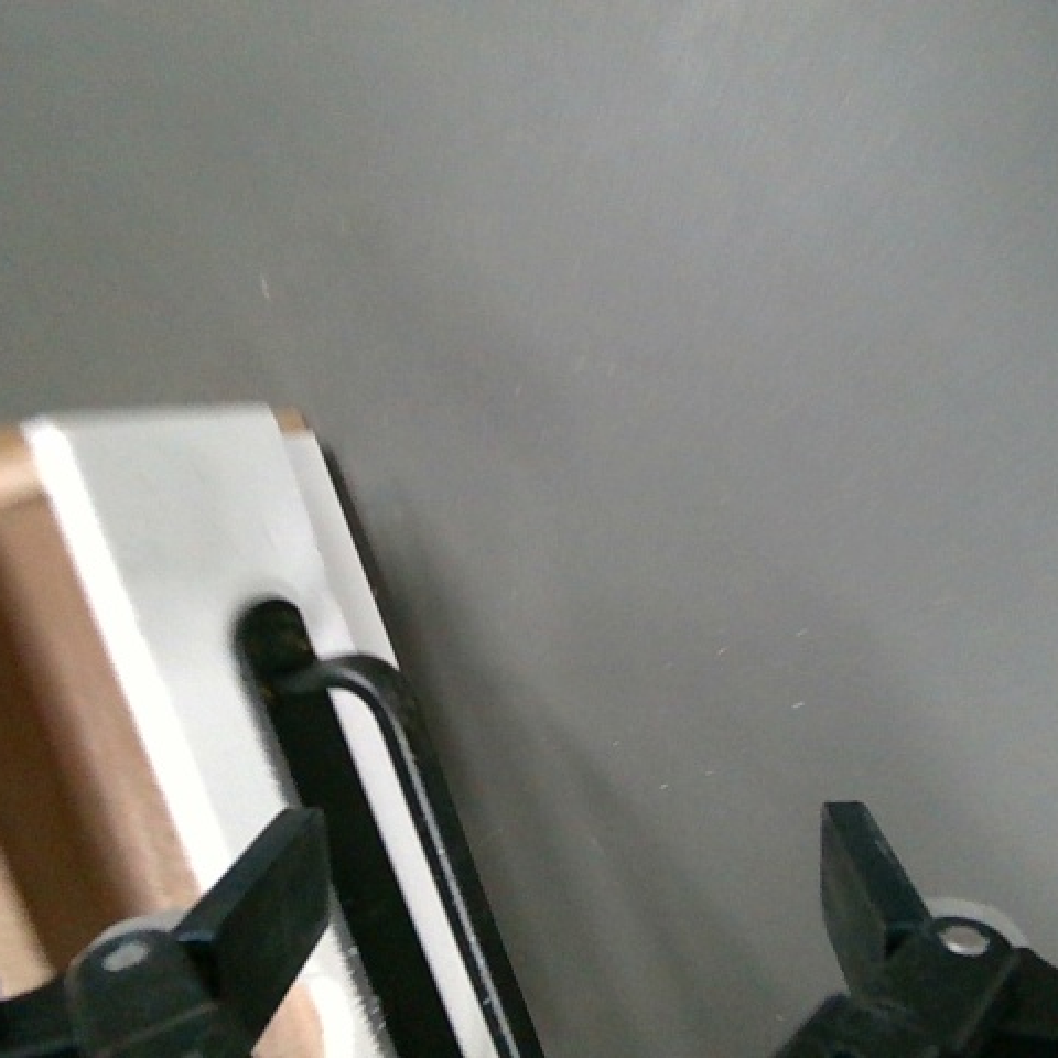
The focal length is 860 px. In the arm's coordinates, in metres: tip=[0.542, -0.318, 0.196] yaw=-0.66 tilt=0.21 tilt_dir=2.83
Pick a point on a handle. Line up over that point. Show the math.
Handle: pixel (373, 851)
Spot straight below the gripper: (700, 610)
Offset right in the picture ≈ -0.065 m
Offset up in the picture ≈ -0.027 m
Picture right, in the arm's axes = (cos(yaw), sin(yaw)) = (cos(-0.66), sin(-0.66)) = (0.790, -0.613)
Picture up, in the arm's axes = (-sin(yaw), cos(yaw)) = (0.613, 0.790)
Move = offset right × picture right + offset up × picture up = -0.065 × (0.790, -0.613) + (-0.027) × (0.613, 0.790) = (-0.068, 0.019) m
Target = tip + move = (0.542, -0.318) + (-0.068, 0.019) = (0.474, -0.299) m
Distance to move = √((-0.068)² + 0.019²) = 0.071 m
Already lined up (within 0.02 m)? 0.071 ≥ 0.02, so no
